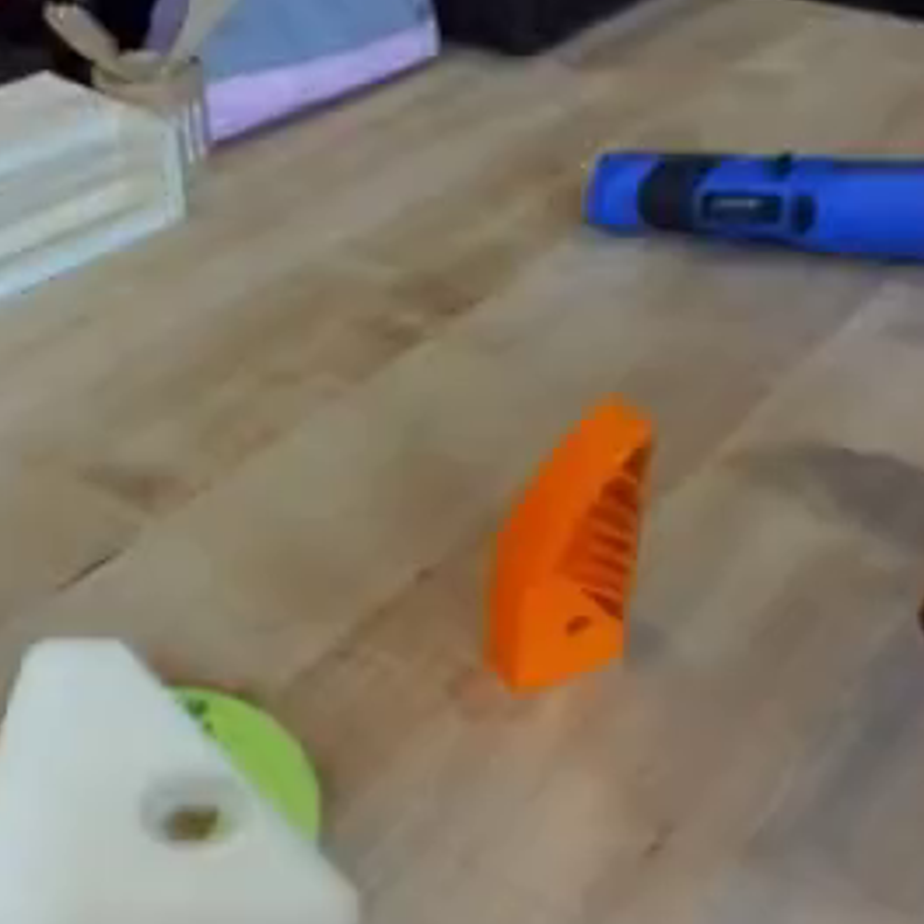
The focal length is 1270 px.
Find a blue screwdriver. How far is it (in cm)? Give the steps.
Position in the image: (866, 208)
Edges: (841, 255), (845, 160)
Size in the image = √((845 − 841)² + (255 − 160)²) = 95 px
Actual size ≈ 4.3 cm
Depth = focal length × actual size ÷ size in the image = 1270 × 4.3 ÷ 95 = 57.5 cm
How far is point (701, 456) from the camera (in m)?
0.49
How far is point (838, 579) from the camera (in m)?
0.43
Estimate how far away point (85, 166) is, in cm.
64.4
